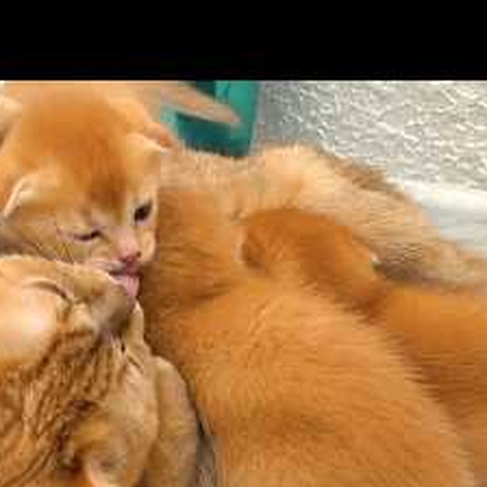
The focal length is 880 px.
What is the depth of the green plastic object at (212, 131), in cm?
51.0
